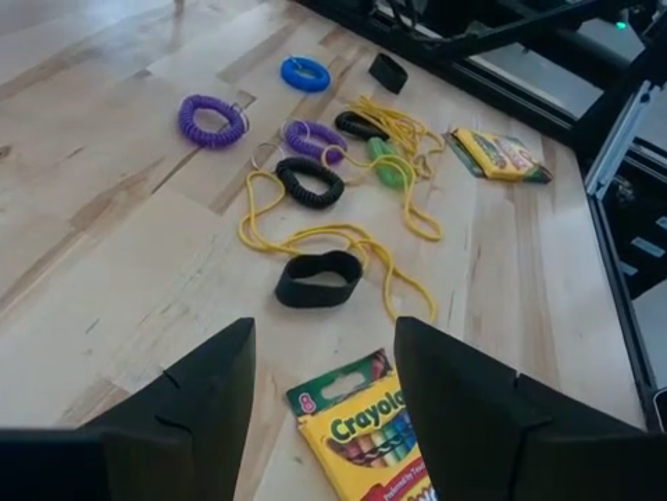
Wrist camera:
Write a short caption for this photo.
A gripper hovers over a wooden table scattered with coiled wristbands, yellow cord and crayon boxes.
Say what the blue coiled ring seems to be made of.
Flexible plastic
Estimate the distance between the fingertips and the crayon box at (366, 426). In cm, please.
around 12.5 centimetres
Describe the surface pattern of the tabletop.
The tabletop has pale wood planks with visible grain and some darker brown streaks.
